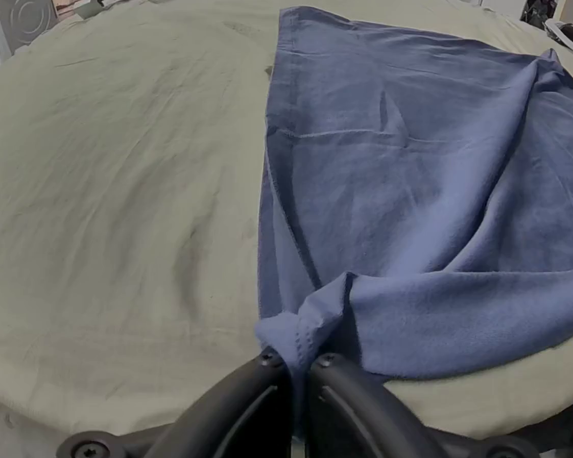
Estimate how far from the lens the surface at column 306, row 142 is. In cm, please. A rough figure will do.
~17 cm
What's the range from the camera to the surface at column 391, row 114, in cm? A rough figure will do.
~19 cm
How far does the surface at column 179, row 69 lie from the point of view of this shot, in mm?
~242 mm
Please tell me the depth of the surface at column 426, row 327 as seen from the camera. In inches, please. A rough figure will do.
~4 in
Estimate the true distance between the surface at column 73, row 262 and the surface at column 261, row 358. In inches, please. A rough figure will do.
~4 in
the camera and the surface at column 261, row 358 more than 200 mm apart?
No
